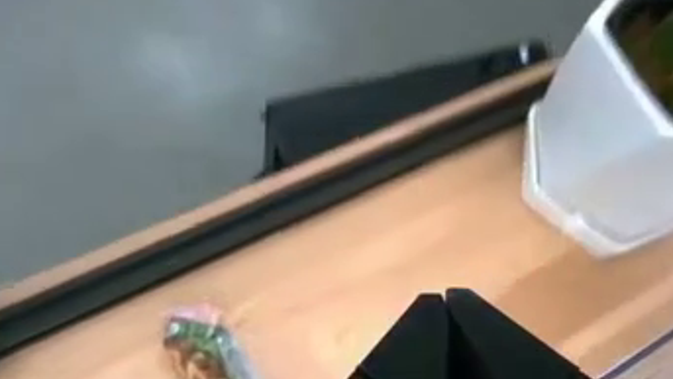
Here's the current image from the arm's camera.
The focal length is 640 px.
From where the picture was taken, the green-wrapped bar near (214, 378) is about 348 mm away.
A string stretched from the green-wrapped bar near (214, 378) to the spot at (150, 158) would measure 1106 mm.
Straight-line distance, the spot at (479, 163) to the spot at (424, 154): 44 mm.
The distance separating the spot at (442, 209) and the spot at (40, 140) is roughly 1178 mm.
